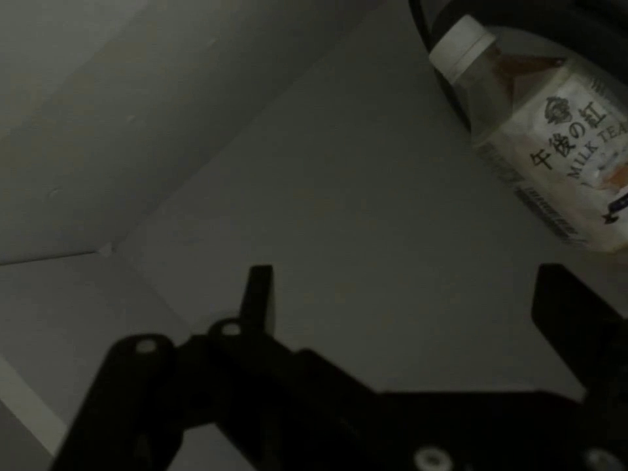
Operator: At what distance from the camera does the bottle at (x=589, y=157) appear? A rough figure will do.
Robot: about 0.23 m
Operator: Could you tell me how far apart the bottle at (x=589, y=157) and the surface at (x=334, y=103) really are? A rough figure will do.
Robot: about 0.26 m
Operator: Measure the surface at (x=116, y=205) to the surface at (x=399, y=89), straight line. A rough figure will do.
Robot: about 0.27 m
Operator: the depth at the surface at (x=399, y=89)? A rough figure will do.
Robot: about 0.45 m
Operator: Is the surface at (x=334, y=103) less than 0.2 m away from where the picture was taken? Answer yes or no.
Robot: no
